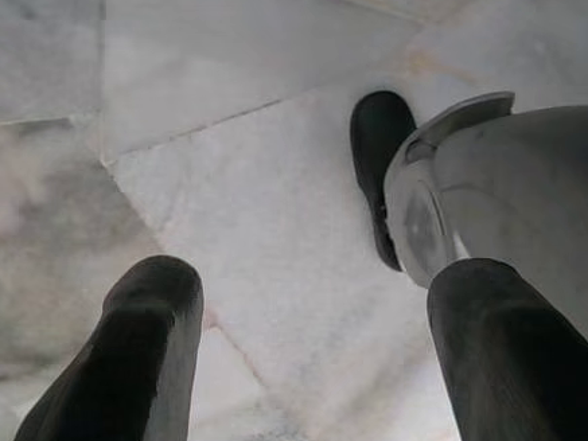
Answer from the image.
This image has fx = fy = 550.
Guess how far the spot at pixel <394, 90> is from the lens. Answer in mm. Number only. 585
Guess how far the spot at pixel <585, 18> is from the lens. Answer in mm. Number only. 563
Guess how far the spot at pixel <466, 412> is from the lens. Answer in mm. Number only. 86
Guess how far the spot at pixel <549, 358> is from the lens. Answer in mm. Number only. 69
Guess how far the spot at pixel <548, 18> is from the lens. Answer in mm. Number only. 564
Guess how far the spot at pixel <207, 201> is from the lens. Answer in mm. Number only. 618
